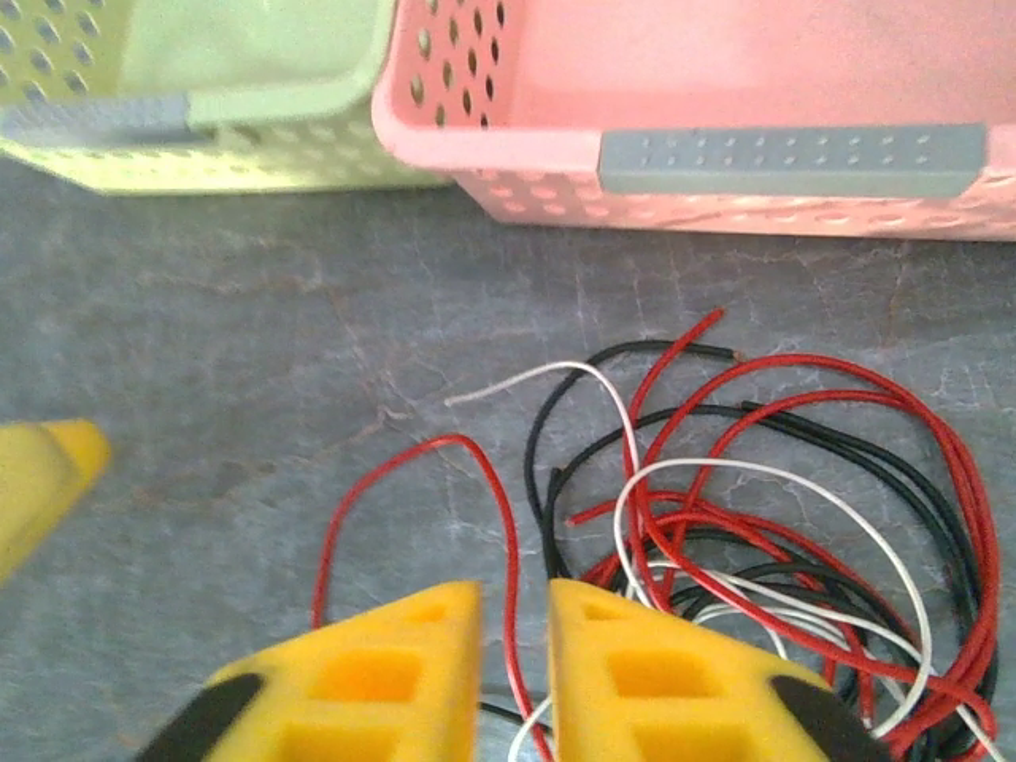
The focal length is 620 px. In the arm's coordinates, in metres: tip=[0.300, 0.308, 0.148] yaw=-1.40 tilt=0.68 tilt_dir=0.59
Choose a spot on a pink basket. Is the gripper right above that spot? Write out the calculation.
Pink basket: at (654, 83)
Spot straight below the gripper: (618, 541)
Offset right in the picture ≈ 0.014 m
Offset up in the picture ≈ 0.164 m
Picture right, in the arm's axes = (cos(yaw), sin(yaw)) = (cos(-1.40), sin(-1.40)) = (0.170, -0.985)
Picture up, in the arm's axes = (-sin(yaw), cos(yaw)) = (0.985, 0.170)
Move = offset right × picture right + offset up × picture up = 0.014 × (0.170, -0.985) + 0.164 × (0.985, 0.170) = (0.164, 0.014) m
Goal = tip + move = (0.300, 0.308) + (0.164, 0.014) = (0.464, 0.322) m
Distance to move = √(0.164² + 0.014²) = 0.165 m
Lined up (within 0.02 m)? 0.165 ≥ 0.02, so no
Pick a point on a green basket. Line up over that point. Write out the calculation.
Green basket: at (202, 64)
Spot straight below the gripper: (618, 541)
Offset right in the picture ≈ -0.195 m
Offset up in the picture ≈ 0.212 m
Picture right, in the arm's axes = (cos(yaw), sin(yaw)) = (cos(-1.40), sin(-1.40)) = (0.170, -0.985)
Picture up, in the arm's axes = (-sin(yaw), cos(yaw)) = (0.985, 0.170)
Move = offset right × picture right + offset up × picture up = -0.195 × (0.170, -0.985) + 0.212 × (0.985, 0.170) = (0.176, 0.228) m
Goal = tip + move = (0.300, 0.308) + (0.176, 0.228) = (0.476, 0.536) m
Distance to move = √(0.176² + 0.228²) = 0.288 m
Lined up before the move (within 0.02 m)? 0.288 ≥ 0.02, so no
